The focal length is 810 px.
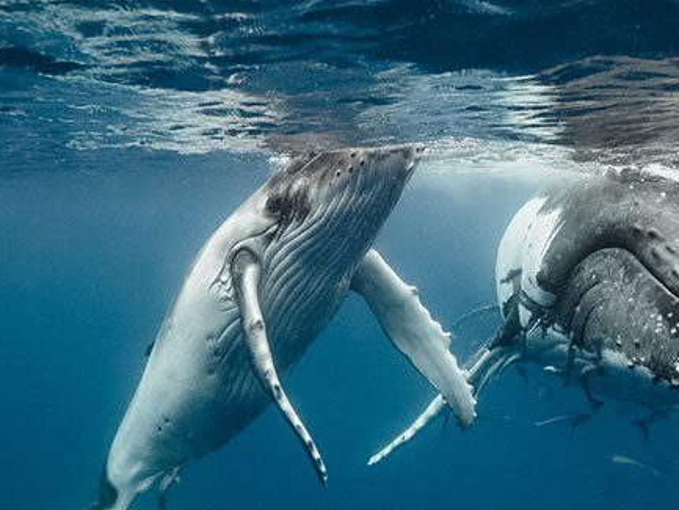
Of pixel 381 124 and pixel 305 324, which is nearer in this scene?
pixel 305 324

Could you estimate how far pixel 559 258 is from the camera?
6748 mm

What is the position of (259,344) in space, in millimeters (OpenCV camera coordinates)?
(-583, 692, 6369)

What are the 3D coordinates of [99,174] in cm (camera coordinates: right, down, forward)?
(-746, -246, 2810)

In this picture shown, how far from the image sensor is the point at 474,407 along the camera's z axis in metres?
8.46

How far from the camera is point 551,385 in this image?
9.23m

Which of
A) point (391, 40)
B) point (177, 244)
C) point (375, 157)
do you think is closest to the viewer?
point (375, 157)

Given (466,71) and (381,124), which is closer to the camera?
(466,71)

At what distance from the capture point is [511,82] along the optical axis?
11.4m

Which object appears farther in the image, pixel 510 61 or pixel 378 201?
pixel 510 61

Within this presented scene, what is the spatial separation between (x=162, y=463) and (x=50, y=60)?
5.81 metres

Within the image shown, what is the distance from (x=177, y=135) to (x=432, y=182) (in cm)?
1153

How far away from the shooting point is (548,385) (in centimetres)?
915

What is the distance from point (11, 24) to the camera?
401 inches

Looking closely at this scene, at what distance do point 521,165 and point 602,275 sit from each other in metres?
13.9

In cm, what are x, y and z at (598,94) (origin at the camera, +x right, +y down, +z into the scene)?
(378, -233, 1162)

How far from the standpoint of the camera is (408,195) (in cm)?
3526

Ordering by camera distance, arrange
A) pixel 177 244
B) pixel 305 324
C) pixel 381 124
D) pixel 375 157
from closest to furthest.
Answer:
1. pixel 375 157
2. pixel 305 324
3. pixel 381 124
4. pixel 177 244

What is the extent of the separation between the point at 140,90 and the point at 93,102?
168 cm

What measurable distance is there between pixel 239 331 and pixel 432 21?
4140 millimetres

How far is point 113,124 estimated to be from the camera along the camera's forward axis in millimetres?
17032

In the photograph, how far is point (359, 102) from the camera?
510 inches

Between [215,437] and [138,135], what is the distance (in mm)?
11168
